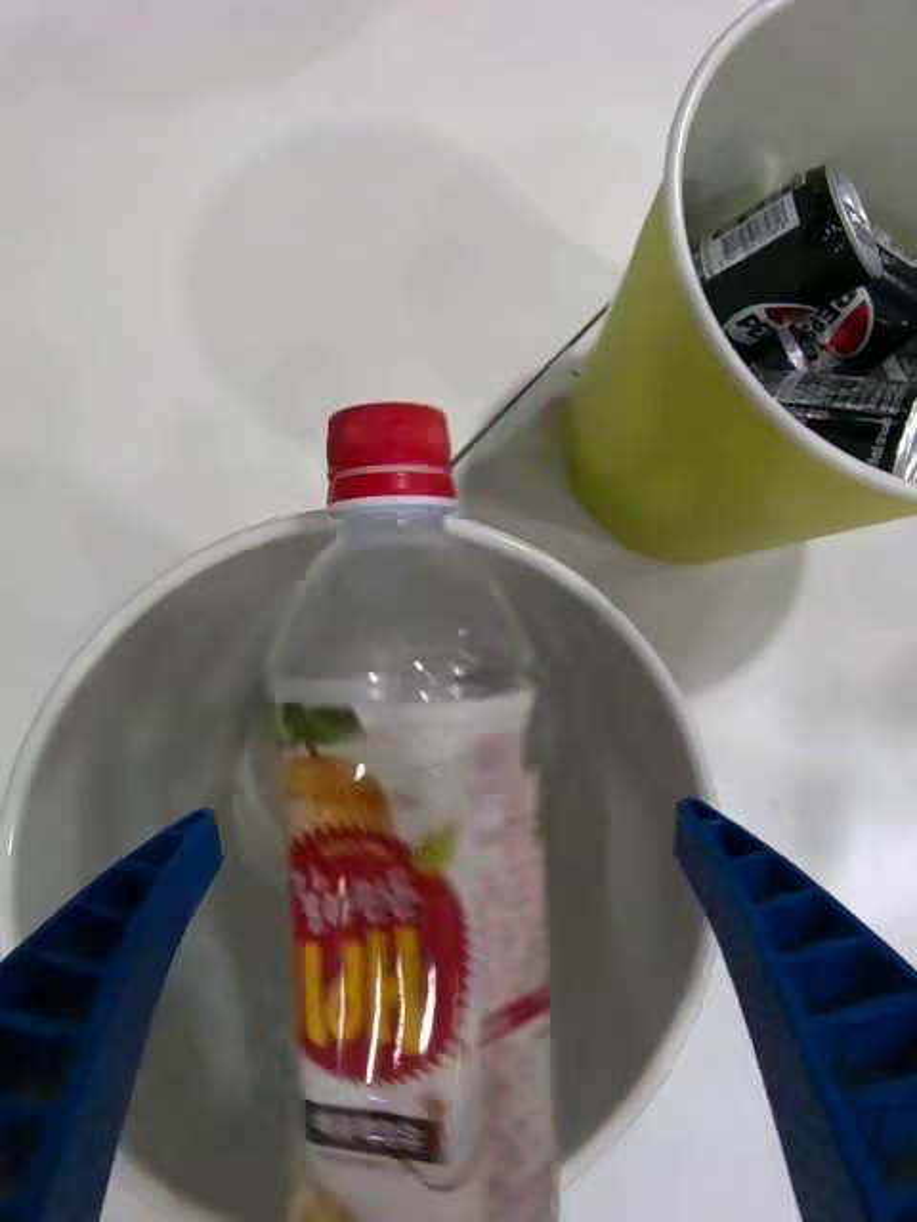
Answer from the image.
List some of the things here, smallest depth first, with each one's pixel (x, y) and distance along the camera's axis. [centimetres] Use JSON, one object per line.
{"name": "black soda can", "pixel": [874, 421], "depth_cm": 29.6}
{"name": "black soda can", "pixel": [810, 243], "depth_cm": 30.9}
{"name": "yellow green bucket", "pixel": [673, 445], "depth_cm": 32.5}

